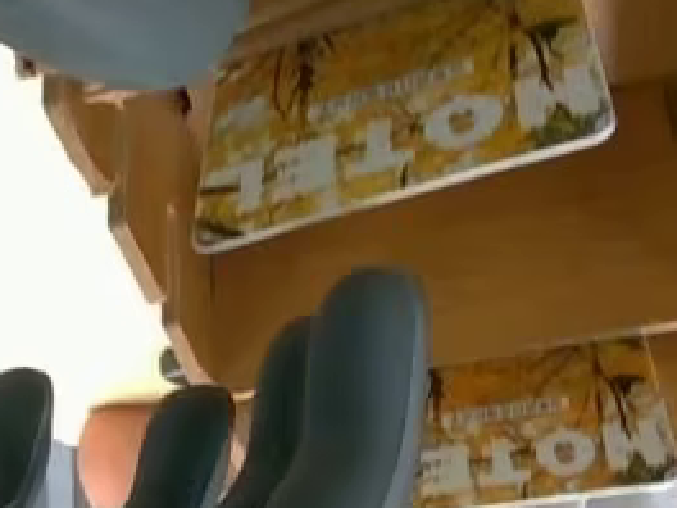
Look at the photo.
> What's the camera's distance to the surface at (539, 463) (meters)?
0.179 m
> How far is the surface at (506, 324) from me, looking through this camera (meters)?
0.198 m
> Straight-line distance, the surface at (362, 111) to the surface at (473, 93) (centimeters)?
1.4 cm
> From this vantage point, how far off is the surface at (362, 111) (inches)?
5.7 in
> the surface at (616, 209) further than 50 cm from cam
no
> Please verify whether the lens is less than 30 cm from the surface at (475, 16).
yes
